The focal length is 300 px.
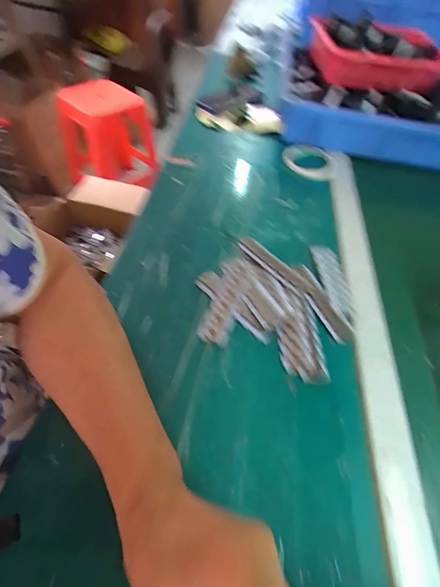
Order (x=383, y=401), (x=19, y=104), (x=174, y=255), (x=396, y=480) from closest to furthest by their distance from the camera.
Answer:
(x=396, y=480) < (x=383, y=401) < (x=174, y=255) < (x=19, y=104)

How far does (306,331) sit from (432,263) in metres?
0.565

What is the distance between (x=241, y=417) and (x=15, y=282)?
8.79 inches

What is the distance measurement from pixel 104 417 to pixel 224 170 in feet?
1.484

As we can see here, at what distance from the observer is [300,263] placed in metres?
0.406

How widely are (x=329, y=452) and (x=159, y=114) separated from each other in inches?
99.97

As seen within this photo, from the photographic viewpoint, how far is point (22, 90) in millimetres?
1344

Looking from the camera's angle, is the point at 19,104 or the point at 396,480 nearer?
the point at 396,480

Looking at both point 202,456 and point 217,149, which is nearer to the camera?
point 202,456

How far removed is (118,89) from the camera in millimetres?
1433

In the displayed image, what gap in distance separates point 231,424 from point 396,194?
23.91 inches

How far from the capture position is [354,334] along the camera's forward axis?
13.42 inches

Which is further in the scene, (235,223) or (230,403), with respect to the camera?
(235,223)

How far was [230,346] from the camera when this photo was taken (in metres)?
0.327

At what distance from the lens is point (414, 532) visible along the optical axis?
250mm

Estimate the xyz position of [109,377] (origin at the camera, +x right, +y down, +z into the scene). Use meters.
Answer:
(-0.091, 0.069, 0.250)

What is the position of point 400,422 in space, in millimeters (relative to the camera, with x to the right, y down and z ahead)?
(180, 128, 303)

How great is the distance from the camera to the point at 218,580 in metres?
0.156

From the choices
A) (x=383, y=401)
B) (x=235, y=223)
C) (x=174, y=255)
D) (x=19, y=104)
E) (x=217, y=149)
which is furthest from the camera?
(x=19, y=104)

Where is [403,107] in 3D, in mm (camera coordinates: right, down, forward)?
(359, -362, 593)

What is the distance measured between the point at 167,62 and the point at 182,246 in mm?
2527

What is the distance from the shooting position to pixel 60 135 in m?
1.392

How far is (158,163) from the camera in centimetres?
169.7
